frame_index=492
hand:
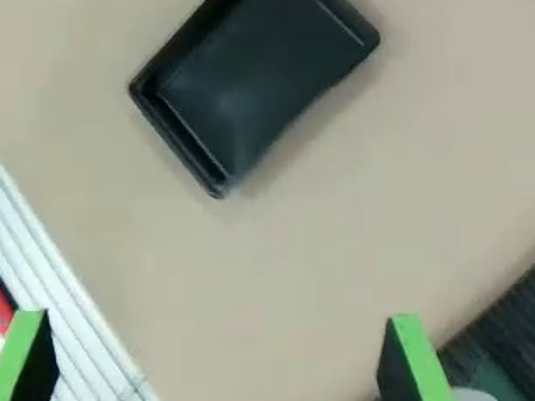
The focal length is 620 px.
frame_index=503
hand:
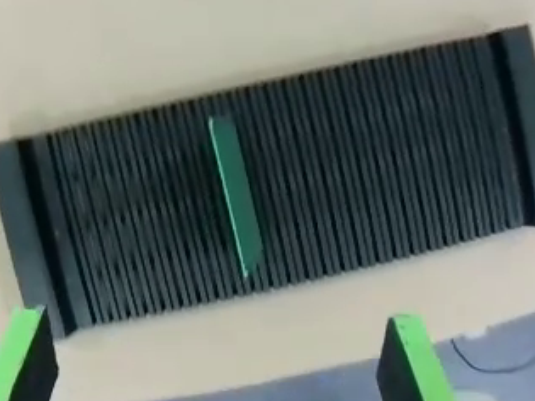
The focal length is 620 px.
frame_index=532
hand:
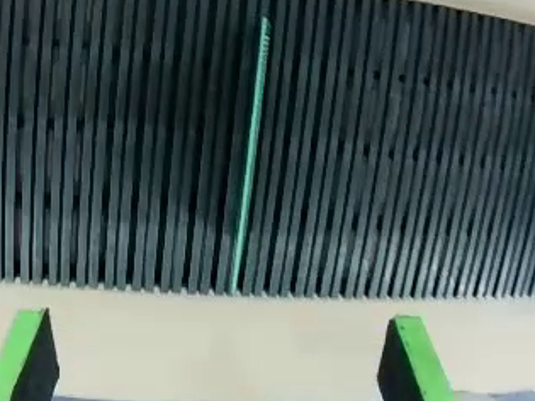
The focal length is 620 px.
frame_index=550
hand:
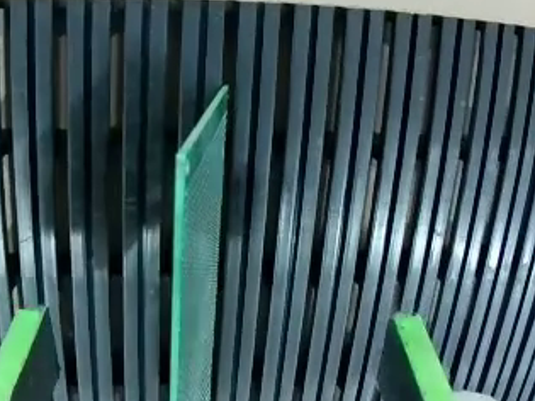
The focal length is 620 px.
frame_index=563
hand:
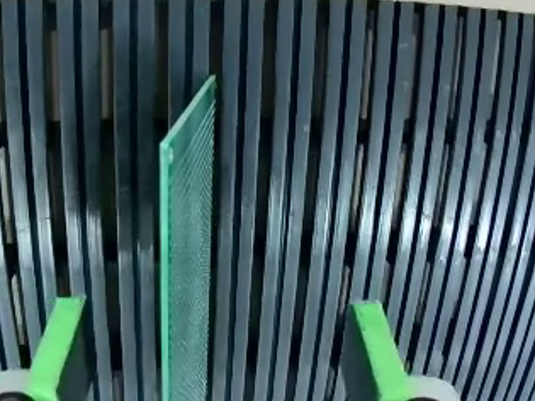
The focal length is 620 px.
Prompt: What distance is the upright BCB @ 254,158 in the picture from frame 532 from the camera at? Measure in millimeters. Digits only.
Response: 329

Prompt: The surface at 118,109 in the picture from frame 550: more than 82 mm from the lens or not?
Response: yep

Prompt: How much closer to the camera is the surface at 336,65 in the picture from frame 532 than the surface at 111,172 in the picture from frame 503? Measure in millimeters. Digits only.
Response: 174

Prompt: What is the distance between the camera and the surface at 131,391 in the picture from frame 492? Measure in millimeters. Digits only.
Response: 728

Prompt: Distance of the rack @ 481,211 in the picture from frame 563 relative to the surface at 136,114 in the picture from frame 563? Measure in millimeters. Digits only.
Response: 126

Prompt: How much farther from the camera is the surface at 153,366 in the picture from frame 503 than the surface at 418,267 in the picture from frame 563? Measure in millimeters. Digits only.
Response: 326

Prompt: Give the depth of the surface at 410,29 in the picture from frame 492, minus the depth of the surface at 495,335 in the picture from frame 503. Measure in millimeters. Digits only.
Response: -1072

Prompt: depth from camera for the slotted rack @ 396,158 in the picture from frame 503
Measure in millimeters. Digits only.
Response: 517

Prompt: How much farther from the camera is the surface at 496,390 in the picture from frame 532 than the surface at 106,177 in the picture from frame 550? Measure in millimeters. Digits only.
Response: 279

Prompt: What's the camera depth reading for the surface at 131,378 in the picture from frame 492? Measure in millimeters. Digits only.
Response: 727

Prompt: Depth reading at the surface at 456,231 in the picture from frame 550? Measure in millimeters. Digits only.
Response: 205

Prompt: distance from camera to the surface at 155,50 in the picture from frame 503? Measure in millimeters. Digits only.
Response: 514

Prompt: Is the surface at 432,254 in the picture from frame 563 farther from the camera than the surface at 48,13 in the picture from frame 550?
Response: yep

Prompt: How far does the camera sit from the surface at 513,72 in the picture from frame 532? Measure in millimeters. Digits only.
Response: 351

